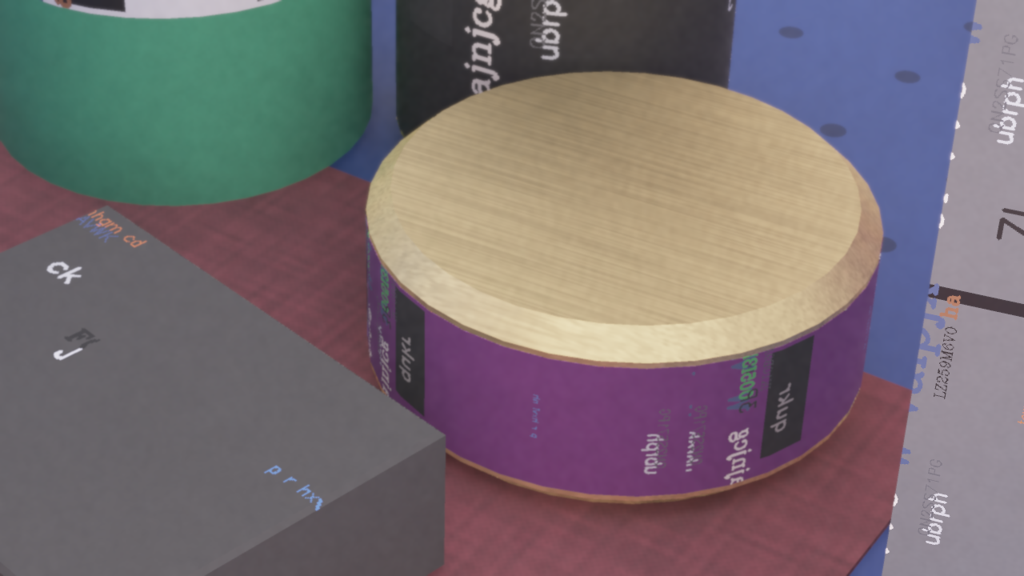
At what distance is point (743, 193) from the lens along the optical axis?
36.1 cm

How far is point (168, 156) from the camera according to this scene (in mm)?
411

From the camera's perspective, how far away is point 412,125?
0.427 m

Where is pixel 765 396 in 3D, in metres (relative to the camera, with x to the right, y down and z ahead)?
(0.039, 0.017, 0.340)

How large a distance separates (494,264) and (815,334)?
0.166 feet

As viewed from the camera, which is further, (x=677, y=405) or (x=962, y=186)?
(x=677, y=405)

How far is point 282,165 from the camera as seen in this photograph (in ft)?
1.381

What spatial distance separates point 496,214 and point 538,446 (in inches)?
1.54

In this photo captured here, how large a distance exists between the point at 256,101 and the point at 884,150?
0.127 meters

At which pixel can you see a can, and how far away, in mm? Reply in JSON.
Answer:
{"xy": [621, 285], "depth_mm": 339}

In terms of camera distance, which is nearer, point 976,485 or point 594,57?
point 976,485

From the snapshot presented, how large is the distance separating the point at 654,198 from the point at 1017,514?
136mm

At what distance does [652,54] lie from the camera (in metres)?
0.403

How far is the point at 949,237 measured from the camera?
21.7cm

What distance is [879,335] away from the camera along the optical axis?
0.391m

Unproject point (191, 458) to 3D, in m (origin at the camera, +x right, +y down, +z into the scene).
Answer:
(-0.046, 0.024, 0.315)

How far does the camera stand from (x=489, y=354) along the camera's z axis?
1.102 feet

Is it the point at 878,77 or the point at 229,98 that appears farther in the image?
the point at 878,77
